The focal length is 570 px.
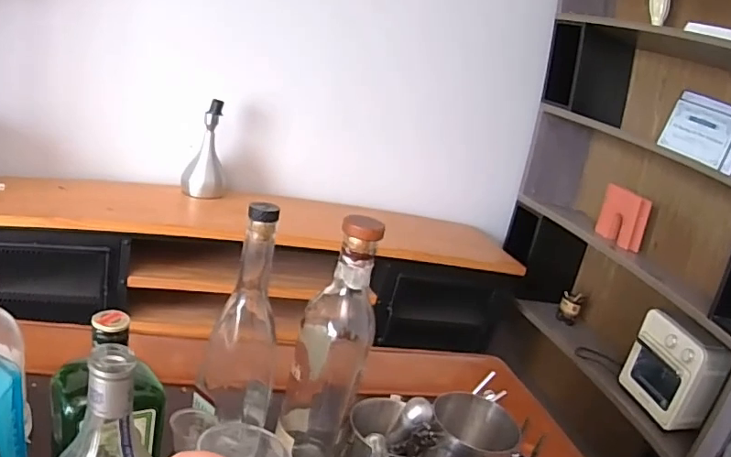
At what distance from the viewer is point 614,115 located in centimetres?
206.0

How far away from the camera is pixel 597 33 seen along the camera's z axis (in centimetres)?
186.6

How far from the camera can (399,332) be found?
5.980ft

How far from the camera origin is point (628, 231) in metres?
1.885

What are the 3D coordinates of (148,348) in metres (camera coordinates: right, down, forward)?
(-0.300, 0.166, 0.728)

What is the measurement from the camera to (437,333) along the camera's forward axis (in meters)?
1.919

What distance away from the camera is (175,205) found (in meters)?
1.655

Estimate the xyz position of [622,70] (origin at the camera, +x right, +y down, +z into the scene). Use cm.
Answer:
(104.7, -63.8, 200.3)

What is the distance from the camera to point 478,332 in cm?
196.0

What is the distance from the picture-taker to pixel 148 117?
64.14 inches

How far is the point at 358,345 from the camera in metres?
0.550
